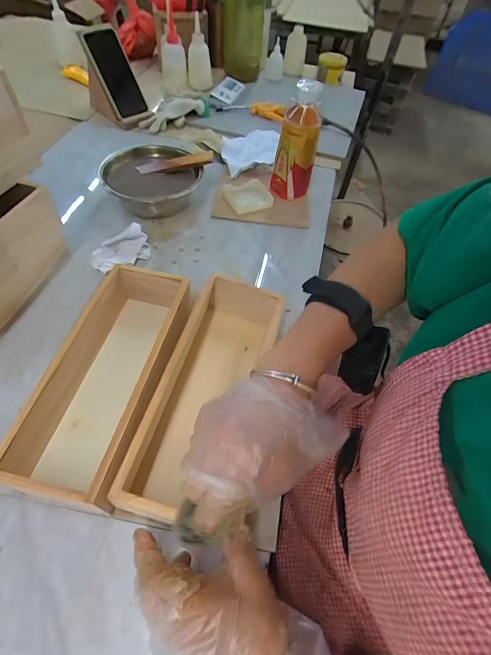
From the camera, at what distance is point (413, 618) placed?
19.8cm

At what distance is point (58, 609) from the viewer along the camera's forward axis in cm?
30.3

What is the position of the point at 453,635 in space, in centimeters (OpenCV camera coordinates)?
(10.7, 15.8, 17.9)

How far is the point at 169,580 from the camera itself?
26.3 cm

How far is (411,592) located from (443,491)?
0.063 m

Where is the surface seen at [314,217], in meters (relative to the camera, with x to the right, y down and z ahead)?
(0.133, -0.211, 0.663)

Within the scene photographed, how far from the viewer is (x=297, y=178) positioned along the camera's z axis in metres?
0.649

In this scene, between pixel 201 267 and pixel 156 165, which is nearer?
pixel 201 267

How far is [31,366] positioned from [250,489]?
1.168ft

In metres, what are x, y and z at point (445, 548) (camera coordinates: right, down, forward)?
(0.107, 0.118, 0.186)

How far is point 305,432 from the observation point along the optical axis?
24.0 centimetres

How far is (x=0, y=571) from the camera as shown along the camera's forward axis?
1.036 feet

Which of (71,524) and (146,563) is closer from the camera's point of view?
(146,563)

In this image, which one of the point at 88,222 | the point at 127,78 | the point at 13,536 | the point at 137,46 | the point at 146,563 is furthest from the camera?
the point at 137,46

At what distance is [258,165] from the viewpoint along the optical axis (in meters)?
0.724

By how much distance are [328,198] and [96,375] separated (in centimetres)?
54.8

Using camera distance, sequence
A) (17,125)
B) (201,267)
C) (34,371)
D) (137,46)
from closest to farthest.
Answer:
(17,125) < (34,371) < (201,267) < (137,46)

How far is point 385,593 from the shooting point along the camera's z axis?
221mm

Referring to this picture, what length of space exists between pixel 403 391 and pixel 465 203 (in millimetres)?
157

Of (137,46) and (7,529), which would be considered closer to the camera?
(7,529)

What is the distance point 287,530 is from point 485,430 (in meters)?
0.265

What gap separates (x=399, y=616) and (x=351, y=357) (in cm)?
18.4

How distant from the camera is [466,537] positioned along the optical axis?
7.04 inches
